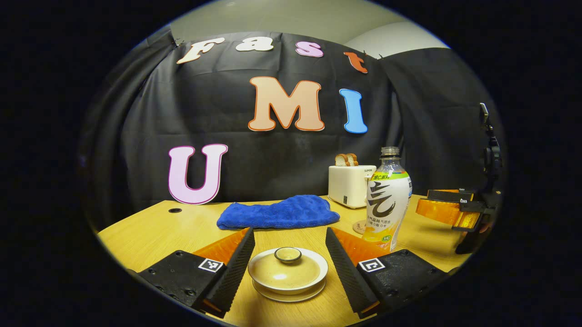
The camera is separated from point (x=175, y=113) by 49.3 cm.
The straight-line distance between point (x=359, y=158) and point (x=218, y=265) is 76.7 cm.
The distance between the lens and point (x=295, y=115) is 65.9 cm.
